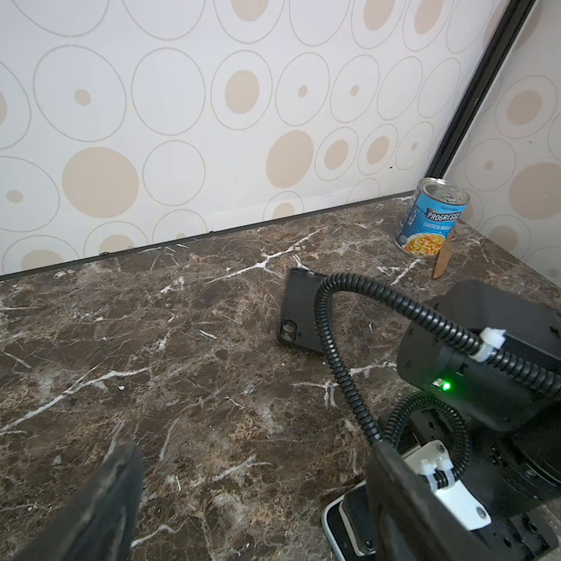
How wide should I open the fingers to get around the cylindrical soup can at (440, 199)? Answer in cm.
7.5 cm
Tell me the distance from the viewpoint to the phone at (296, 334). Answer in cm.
43.1 cm
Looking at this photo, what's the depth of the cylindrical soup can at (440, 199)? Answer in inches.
20.3 in
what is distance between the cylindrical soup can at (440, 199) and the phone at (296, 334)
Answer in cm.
32.3 cm
